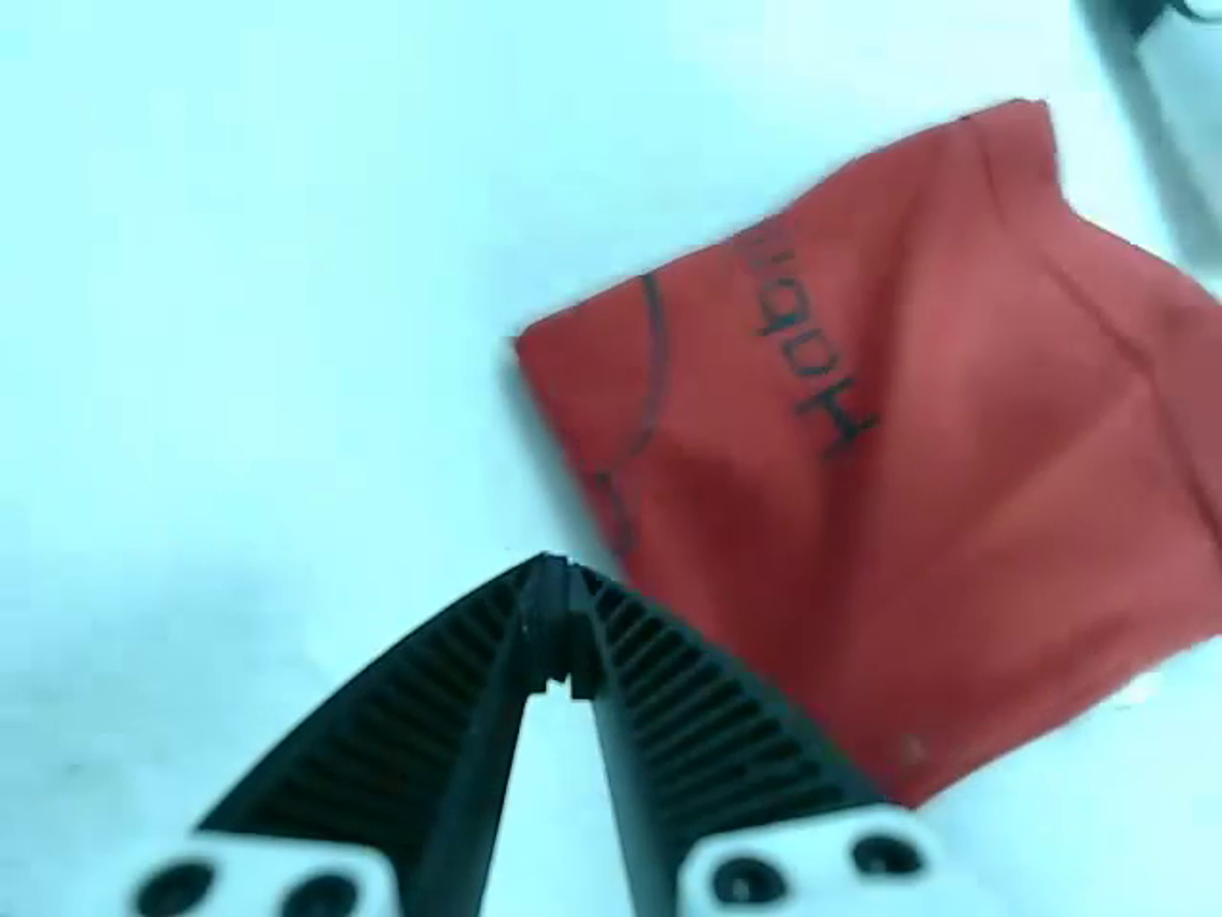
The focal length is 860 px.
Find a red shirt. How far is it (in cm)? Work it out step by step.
Pixel: (898, 480)
Opposite edges: (799, 199), (1065, 721)
Apparent span = √((1065 − 799)² + (721 − 199)²) = 586 px
Real span ≈ 14.2 cm
Distance from the camera = focal length × real span / apparent span = 860 × 14.2 / 586 = 20.8 cm
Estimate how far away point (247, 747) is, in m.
0.209
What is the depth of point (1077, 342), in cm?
21.3
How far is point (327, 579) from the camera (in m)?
0.218
